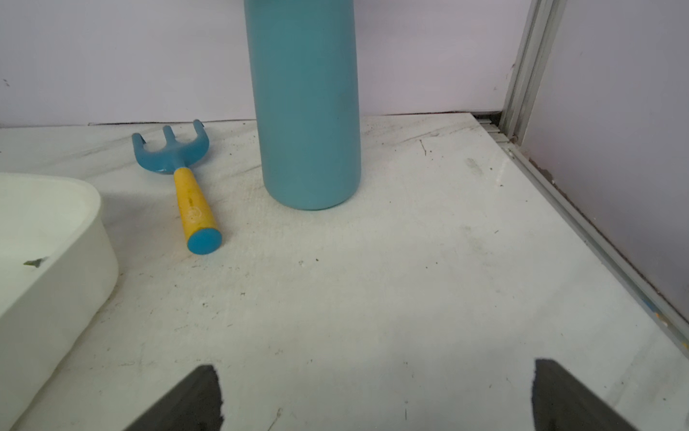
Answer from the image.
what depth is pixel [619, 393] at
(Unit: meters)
0.193 meters

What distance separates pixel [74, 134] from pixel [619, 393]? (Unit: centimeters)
58.9 centimeters

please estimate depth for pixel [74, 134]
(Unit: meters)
0.427 meters

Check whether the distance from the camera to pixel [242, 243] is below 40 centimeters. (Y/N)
Y

